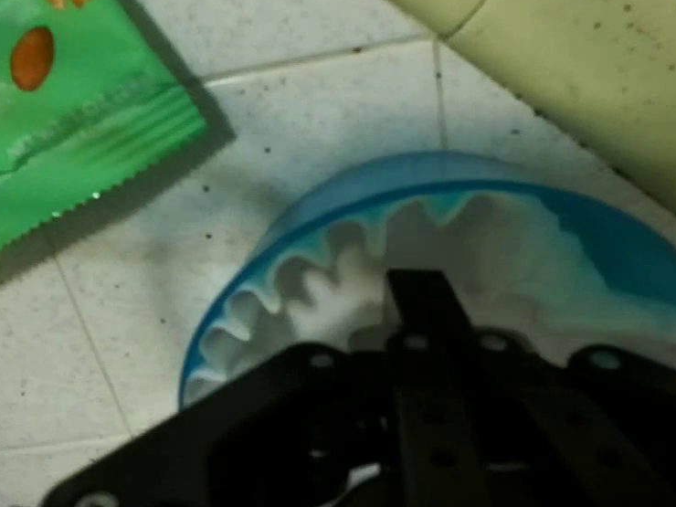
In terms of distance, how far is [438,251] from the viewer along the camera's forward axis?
15.8 cm

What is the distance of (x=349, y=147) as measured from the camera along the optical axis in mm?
168

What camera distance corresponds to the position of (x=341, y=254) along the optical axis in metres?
0.16

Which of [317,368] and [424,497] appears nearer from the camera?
[424,497]

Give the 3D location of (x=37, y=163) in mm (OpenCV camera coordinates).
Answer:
(-66, -20, 143)

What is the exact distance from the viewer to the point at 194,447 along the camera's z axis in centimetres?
9.6

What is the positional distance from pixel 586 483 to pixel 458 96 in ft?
0.33

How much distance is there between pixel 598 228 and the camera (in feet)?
0.51

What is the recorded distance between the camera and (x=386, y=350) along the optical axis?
5.03 inches

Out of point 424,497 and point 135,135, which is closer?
point 424,497

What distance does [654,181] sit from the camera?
175 millimetres

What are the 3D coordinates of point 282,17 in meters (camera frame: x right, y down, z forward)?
(-0.013, -0.054, 0.151)

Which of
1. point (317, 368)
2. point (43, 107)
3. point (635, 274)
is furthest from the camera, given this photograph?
point (635, 274)

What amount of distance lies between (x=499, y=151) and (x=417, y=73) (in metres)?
0.03

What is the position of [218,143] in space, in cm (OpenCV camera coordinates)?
(-3.0, -2.7, 16.6)

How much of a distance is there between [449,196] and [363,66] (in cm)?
3.7

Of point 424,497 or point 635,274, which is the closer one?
point 424,497

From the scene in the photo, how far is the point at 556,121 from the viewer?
0.17 metres

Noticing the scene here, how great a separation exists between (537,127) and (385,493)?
0.11m

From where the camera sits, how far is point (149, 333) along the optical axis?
195mm

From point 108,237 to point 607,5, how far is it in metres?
0.13

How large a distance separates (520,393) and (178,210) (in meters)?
0.10

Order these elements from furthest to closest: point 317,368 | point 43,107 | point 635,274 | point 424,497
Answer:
point 635,274
point 43,107
point 317,368
point 424,497
